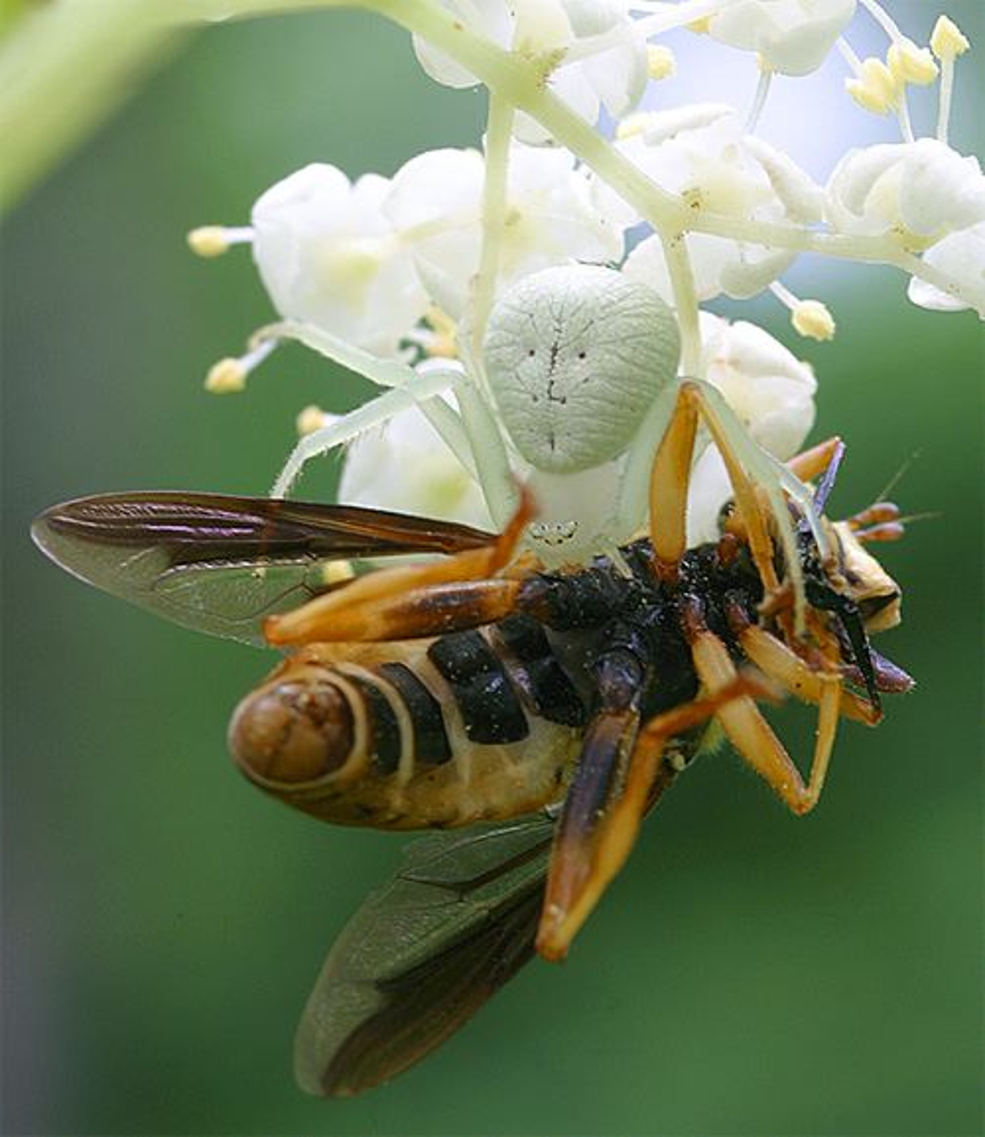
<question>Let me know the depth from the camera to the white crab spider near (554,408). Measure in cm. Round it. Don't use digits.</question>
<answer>seven centimetres</answer>
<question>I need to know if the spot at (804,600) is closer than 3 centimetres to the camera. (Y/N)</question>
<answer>N</answer>
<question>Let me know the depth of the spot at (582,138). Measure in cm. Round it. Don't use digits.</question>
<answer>seven centimetres</answer>
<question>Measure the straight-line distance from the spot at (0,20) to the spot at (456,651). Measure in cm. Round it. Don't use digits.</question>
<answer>two centimetres</answer>
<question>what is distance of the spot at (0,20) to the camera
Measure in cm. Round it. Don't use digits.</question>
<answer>six centimetres</answer>
